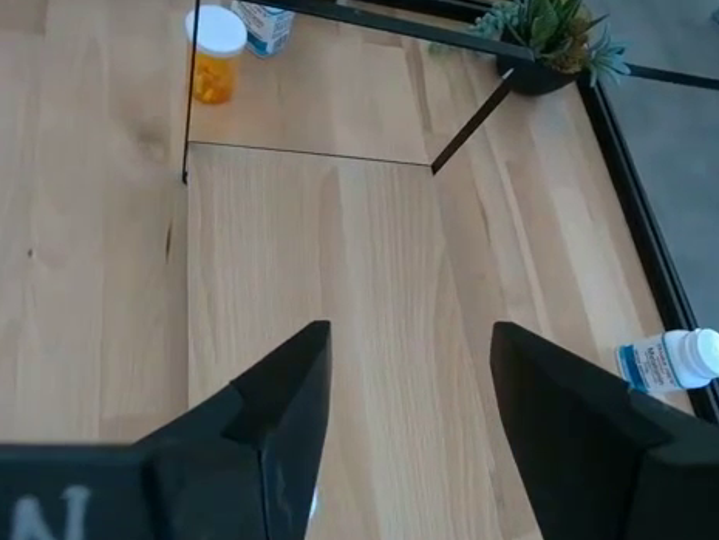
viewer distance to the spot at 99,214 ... 36 centimeters
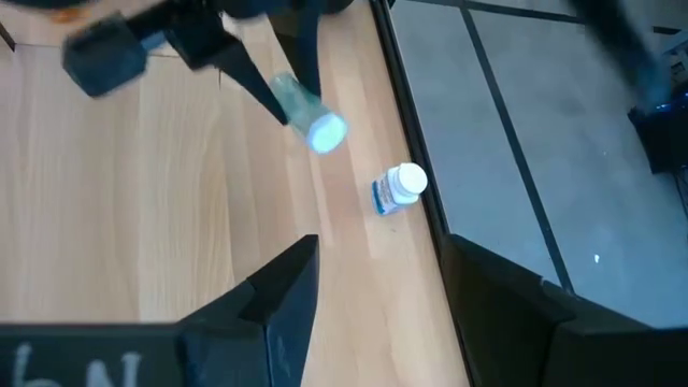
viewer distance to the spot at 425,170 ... 52 centimeters
